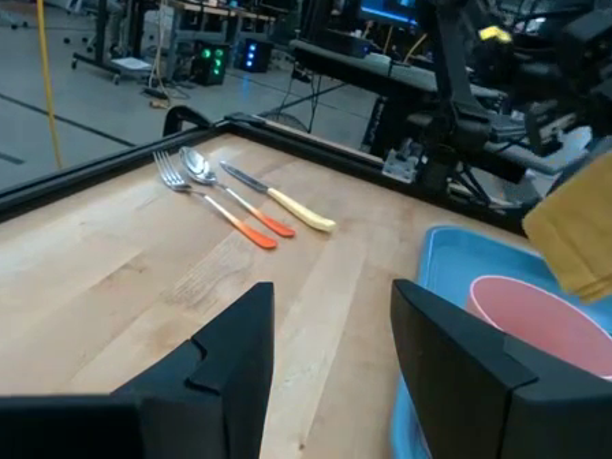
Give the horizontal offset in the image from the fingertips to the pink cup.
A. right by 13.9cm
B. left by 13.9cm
A

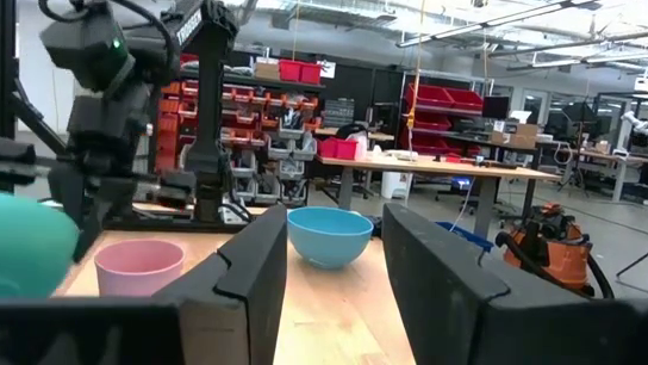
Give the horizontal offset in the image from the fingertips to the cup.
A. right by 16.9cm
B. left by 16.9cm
B

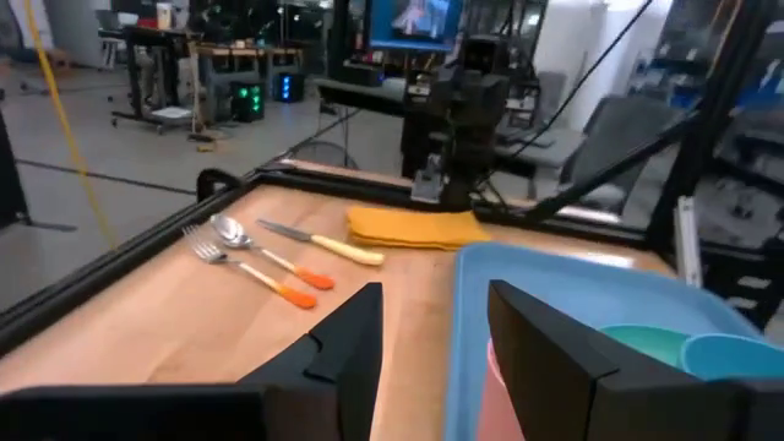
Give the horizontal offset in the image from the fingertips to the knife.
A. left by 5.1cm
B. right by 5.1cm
A

